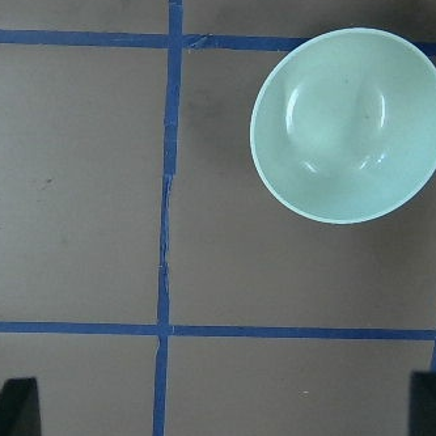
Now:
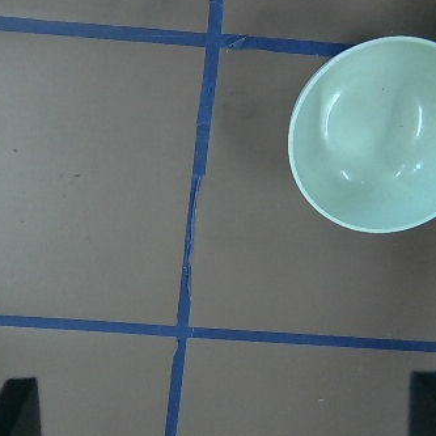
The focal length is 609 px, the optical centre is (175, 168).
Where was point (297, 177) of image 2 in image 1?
[262, 173]
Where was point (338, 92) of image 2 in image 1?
[300, 86]
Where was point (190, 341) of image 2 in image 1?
[171, 339]
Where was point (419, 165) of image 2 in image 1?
[384, 155]
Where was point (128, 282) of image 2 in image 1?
[107, 283]
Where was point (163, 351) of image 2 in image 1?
[145, 350]
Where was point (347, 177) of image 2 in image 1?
[314, 170]
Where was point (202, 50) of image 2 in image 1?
[164, 51]
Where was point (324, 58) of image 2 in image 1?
[284, 53]
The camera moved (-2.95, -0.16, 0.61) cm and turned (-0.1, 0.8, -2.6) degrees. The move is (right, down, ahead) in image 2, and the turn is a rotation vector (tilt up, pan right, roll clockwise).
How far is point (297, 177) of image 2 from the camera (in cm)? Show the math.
In image 1: (262, 173)
Lens distortion: small
With the camera's turn undone = (262, 173) rotated by (0.1, -0.8, 2.6) degrees = (253, 176)
Shift in x = 253 - 297 = -44 px
Pixels from centre = 253 - 175 = 78 px
Depth = (focal length × move right - pixels from centre × move ahead) / shift = (609 × (-2.95) - 78 × 0.61) / (-44) = (-1796.55 - 47.58) / (-44) = -1844.13 / (-44) = 41.9 cm
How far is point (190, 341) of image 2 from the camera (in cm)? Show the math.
In image 1: (171, 339)
Lens distortion: small
With the camera's turn undone = (171, 339) rotated by (0.1, -0.8, 2.6) degrees = (155, 337)
Shift in x = 155 - 190 = -35 px
Pixels from centre = 155 - 175 = -20 px
Depth = (focal length × move right - pixels from centre × move ahead) / shift = (609 × (-2.95) - (-20) × 0.61) / (-35) = (-1796.55 - (-12.2)) / (-35) = -1784.35 / (-35) = 51.0 cm
